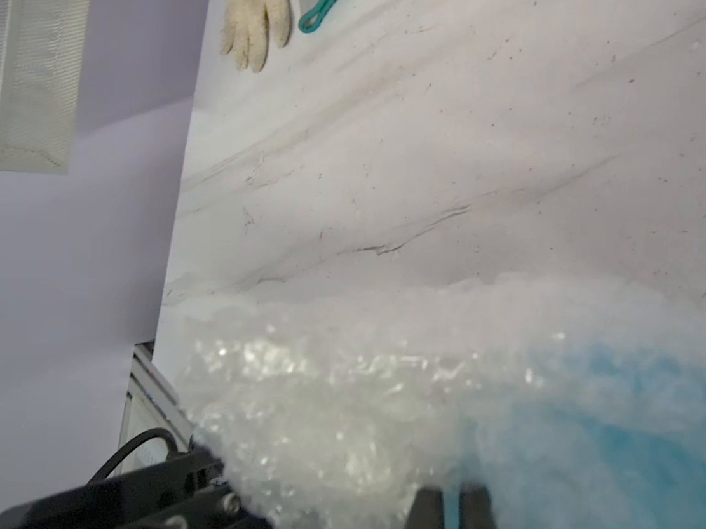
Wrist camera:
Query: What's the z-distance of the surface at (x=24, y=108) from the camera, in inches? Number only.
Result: 17.3
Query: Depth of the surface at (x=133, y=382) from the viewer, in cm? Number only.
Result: 72.5
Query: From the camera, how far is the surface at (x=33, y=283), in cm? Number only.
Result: 61.8
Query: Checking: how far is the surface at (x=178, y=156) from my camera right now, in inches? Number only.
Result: 26.4
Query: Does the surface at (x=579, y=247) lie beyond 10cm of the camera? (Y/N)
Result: Y
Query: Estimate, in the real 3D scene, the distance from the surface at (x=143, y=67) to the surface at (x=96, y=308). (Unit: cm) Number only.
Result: 30.5
